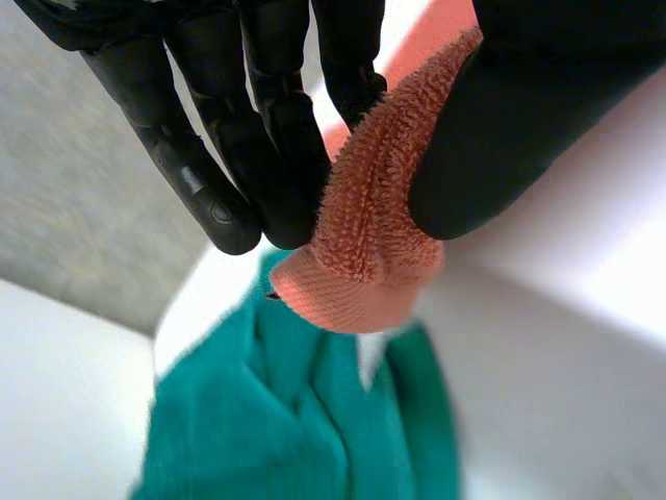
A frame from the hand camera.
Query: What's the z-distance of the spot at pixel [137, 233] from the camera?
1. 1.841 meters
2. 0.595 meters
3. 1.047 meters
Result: 2.
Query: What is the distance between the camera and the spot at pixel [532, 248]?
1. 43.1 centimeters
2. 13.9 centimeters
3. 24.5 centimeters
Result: 3.
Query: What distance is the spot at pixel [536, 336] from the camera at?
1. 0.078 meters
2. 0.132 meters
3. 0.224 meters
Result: 3.
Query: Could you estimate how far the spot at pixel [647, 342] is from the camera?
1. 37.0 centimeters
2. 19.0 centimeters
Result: 2.
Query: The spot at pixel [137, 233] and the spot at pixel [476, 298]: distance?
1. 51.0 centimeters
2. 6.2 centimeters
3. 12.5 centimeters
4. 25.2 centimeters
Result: 1.
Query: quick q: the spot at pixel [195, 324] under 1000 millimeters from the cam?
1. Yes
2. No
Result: 1.
